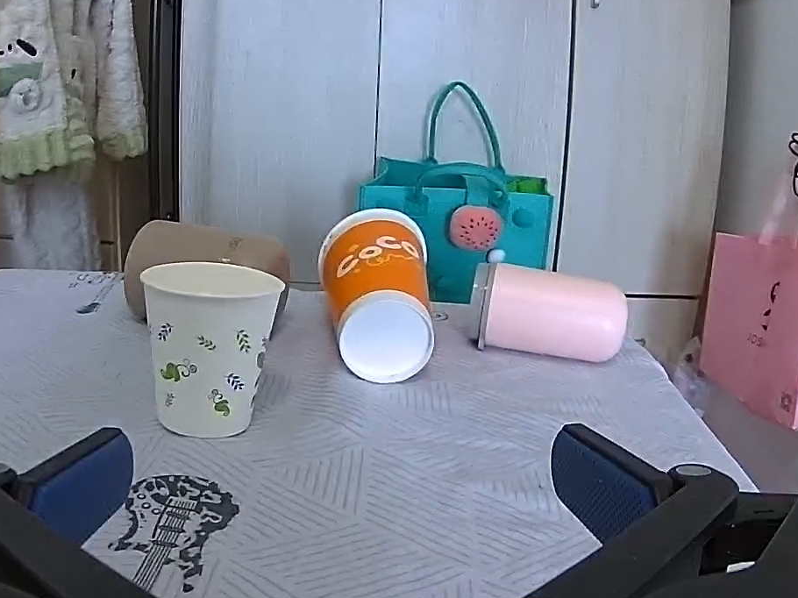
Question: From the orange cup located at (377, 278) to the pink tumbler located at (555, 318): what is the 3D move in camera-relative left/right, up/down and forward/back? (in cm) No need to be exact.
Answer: 13 centimetres to the right / 3 centimetres down / 3 centimetres forward

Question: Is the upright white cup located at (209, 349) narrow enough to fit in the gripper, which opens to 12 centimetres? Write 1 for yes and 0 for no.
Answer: 1

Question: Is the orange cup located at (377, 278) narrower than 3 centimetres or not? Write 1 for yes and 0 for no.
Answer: 0

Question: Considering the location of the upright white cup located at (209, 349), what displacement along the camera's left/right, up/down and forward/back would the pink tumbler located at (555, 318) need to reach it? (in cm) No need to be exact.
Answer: 22 centimetres to the left / 1 centimetre down / 13 centimetres back

